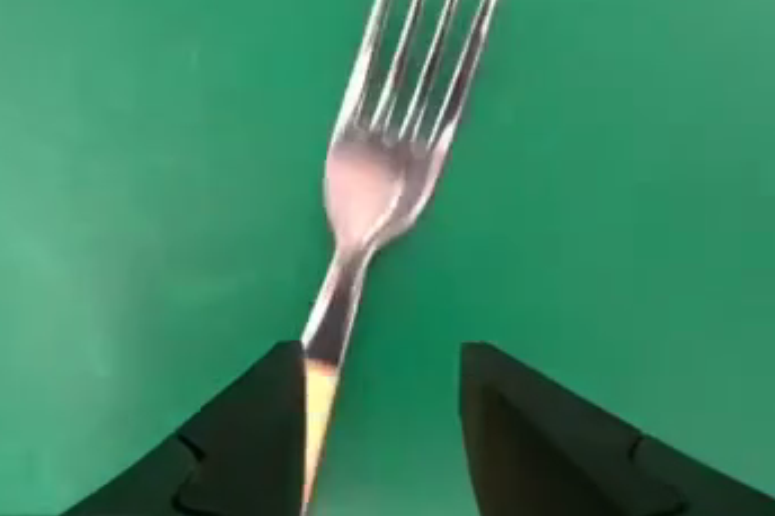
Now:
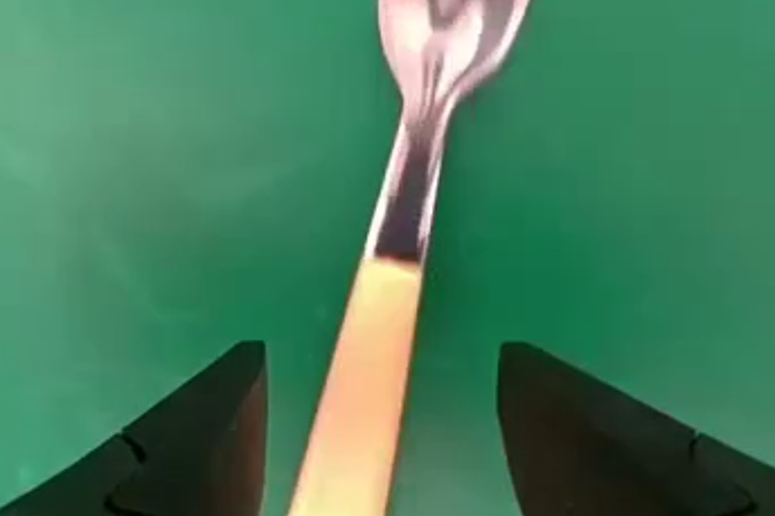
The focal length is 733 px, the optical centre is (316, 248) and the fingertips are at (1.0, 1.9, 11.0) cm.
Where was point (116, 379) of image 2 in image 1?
[86, 439]
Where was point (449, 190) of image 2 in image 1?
[365, 312]
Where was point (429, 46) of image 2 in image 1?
[360, 203]
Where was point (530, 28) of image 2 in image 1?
[437, 197]
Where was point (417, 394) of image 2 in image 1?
[326, 471]
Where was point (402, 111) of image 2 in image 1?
[335, 250]
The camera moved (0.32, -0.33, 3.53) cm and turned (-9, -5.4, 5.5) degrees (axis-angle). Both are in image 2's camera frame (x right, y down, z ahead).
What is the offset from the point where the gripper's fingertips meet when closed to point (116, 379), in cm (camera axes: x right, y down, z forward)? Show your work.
Same point in image 1: (86, 439)
Lens distortion: small
Without the rotation = (86, 439) rotated by (9, 5.4, -5.5) degrees = (178, 334)
Shift in x = 178 - 116 = 62 px
Pixels from centre = 178 - 316 = -138 px
Depth = (focal length × move right - pixels from centre × move ahead) / shift = (733 × 0.32 - (-138) × 3.53) / 62 = (234.56 - (-487.14)) / 62 = 721.7 / 62 = 11.6 cm
Right of the camera = (x - centre x) × depth / focal length = (116 - 316) × 11.6 / 733 = -3.2 cm
Down from the camera = (y - centre y) × depth / focal length = (379 - 248) × 11.6 / 733 = 2.1 cm
From the fingertips = (right, down, depth) - fingertips = (-3.2, 2.1, 11.6) - (1.0, 1.9, 11.0) = (-4.2, 0.2, 0.6) cm
Is that point where the fingertips would close? maybe
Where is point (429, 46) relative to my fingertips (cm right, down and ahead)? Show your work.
Same point in image 1: (360, 203)
Lens distortion: small
Without the rotation = (360, 203) rotated by (9, 5.4, -5.5) degrees = (421, 77)
Shift in y = 77 - 46 = 31 px
Pixels from centre = 77 - 248 = -171 px
Depth = (focal length × move down - pixels from centre × move ahead) / shift = (733 × (-0.33) - (-171) × 3.53) / 31 = (-241.89 - (-603.63)) / 31 = 361.74 / 31 = 11.7 cm
Right of the camera = (x - centre x) × depth / focal length = (429 - 316) × 11.7 / 733 = 1.8 cm
Down from the camera = (y - centre y) × depth / focal length = (46 - 248) × 11.7 / 733 = -3.2 cm
From the fingertips = (right, down, depth) - fingertips = (1.8, -3.2, 11.7) - (1.0, 1.9, 11.0) = (0.8, -5.1, 0.7) cm
Is that point where the fingertips would close? no
